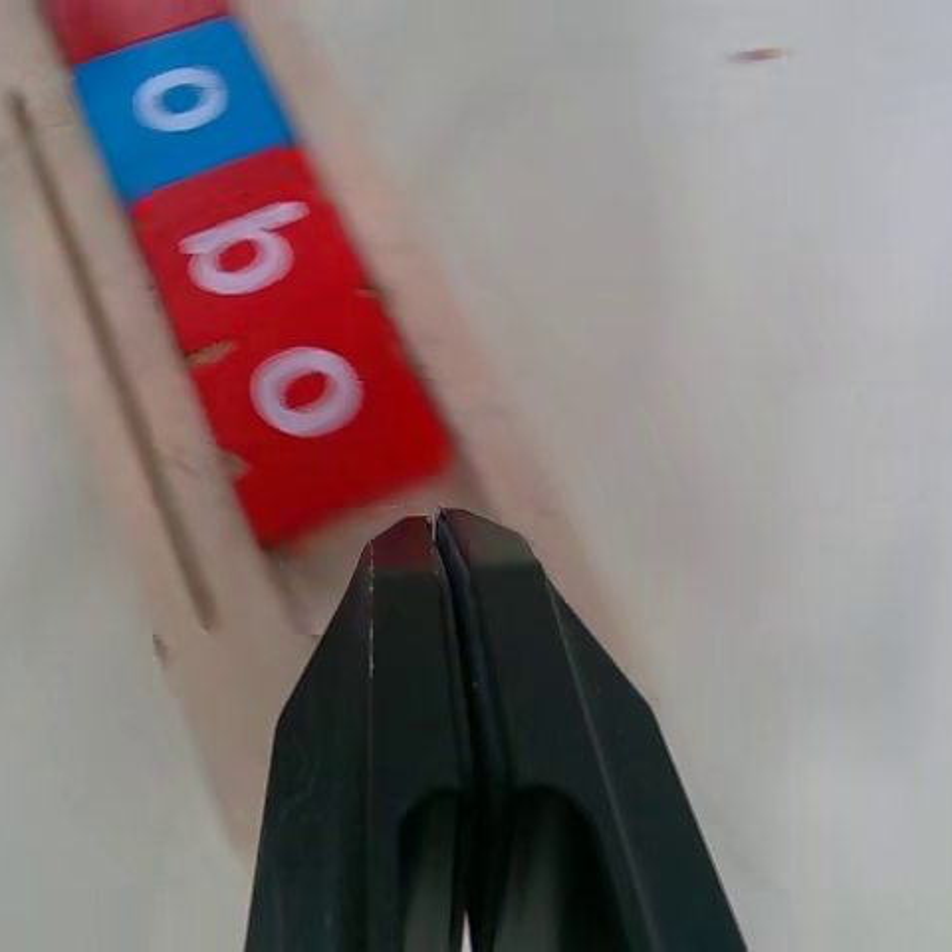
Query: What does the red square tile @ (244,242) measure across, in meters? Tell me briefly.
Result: Edge to edge, the red square tile @ (244,242) spans 0.03 meters.
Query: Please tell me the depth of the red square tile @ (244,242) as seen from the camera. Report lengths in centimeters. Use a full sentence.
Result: Measured from the camera, the red square tile @ (244,242) is 11 centimeters away.
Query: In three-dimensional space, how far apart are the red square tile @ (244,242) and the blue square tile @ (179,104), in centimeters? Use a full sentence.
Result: The real-world distance between the red square tile @ (244,242) and the blue square tile @ (179,104) is approximately 3 centimeters.
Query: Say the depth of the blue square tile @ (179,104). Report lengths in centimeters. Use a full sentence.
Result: In this image, the depth of the blue square tile @ (179,104) is roughly 13 centimeters.
